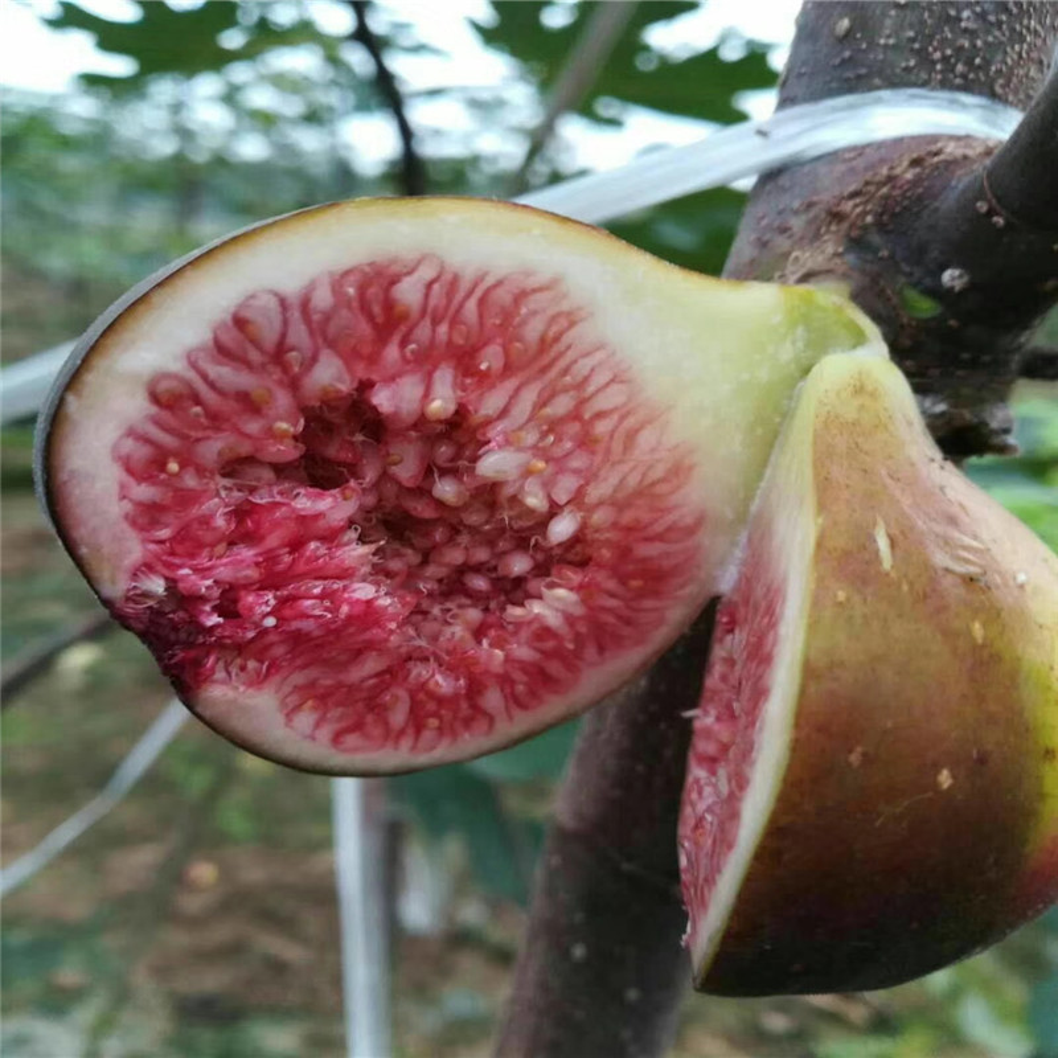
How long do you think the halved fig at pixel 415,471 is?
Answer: 7.3 centimetres
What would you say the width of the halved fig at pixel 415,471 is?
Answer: 4.9 centimetres
